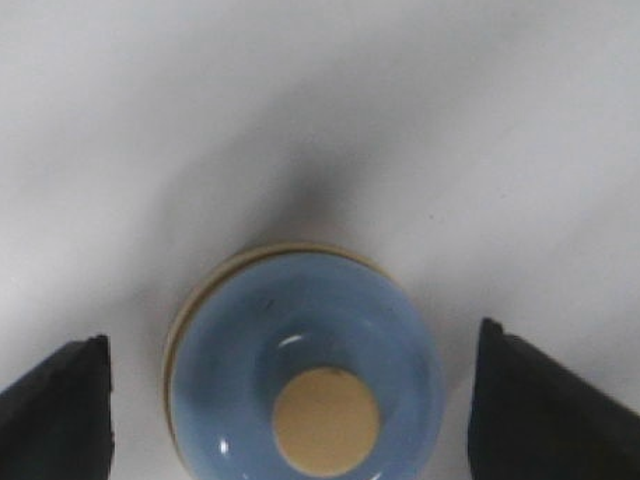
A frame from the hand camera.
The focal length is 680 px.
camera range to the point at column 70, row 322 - 0.157 metres
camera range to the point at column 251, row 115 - 0.160 metres
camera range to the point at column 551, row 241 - 0.172 metres
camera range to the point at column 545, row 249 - 0.171 metres
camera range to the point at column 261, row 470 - 0.128 metres
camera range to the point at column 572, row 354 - 0.173 metres
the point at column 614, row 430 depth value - 0.082 metres
